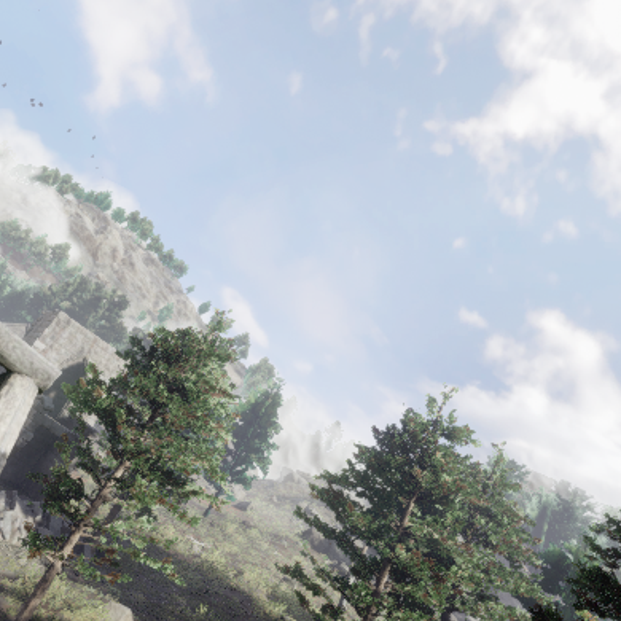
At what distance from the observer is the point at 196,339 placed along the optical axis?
54.8 feet

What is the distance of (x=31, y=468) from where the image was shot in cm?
2989

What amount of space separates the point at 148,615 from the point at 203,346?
10.3 m

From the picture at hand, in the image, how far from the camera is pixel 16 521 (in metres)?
20.6

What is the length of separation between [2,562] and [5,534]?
2.07m

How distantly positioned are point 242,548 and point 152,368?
81.9 feet

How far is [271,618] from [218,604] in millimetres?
4182

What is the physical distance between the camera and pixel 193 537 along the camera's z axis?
34034 mm

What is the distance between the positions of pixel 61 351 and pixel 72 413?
1679cm

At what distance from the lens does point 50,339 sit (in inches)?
1191

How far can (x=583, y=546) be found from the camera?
30591 mm

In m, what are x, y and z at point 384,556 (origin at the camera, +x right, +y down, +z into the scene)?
(2.41, 8.30, 19.38)

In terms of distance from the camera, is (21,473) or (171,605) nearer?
(171,605)

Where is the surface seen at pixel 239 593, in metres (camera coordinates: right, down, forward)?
(-3.80, 13.95, 27.88)

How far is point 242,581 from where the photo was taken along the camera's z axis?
30070 millimetres

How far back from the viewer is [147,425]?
52.2 ft

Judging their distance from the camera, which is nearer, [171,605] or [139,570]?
[171,605]

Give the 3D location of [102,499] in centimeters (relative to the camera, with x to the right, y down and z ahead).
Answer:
(-601, 523, 1500)

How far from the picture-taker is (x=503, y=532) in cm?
2244

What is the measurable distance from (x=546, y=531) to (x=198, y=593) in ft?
217

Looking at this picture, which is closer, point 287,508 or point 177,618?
point 177,618

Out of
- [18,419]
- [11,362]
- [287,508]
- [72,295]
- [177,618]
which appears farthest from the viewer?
[287,508]

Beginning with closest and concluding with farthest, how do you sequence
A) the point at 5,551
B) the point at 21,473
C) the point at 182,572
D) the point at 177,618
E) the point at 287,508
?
the point at 5,551 < the point at 177,618 < the point at 182,572 < the point at 21,473 < the point at 287,508
